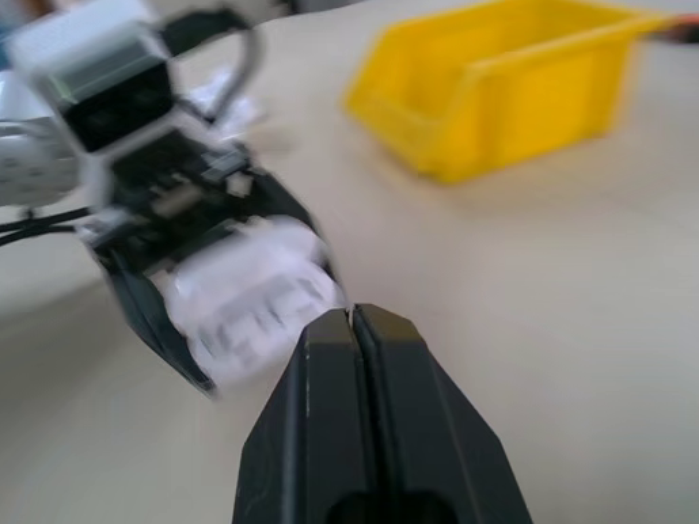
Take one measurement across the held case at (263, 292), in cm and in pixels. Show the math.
Actual size ≈ 5.4 cm
Endpoints: (185, 339), (326, 255)
Size in pixels = √((326 - 185)² + (339 - 255)²) = 164 px
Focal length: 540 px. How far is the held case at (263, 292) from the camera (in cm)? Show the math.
Depth = focal length × actual size / size in pixels = 540 × 5.4 / 164 = 17.8 cm
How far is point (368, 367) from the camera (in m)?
0.07
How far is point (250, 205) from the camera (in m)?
0.22
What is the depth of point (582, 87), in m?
0.35
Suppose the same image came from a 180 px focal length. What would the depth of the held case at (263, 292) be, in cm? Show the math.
Depth = focal length × actual size / size in pixels = 180 × 5.4 / 164 = 5.9 cm
